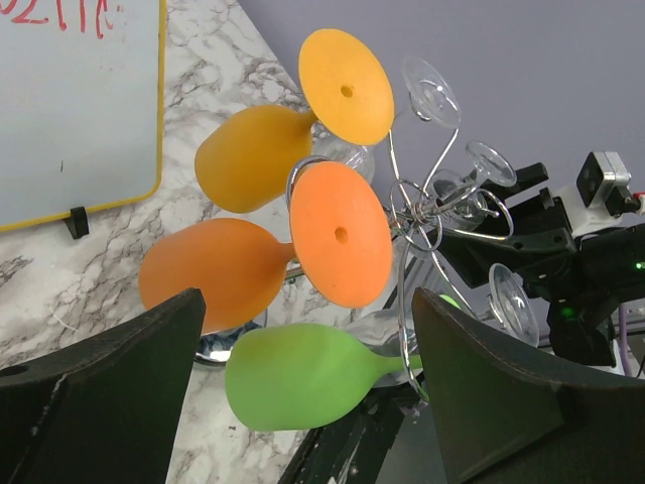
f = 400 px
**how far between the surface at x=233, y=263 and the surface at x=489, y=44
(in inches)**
23.1 inches

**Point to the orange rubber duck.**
orange rubber duck not visible

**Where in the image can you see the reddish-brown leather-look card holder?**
reddish-brown leather-look card holder not found

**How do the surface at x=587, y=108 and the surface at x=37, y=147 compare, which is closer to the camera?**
the surface at x=37, y=147

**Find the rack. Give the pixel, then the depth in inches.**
x=414, y=207, 11.1 inches

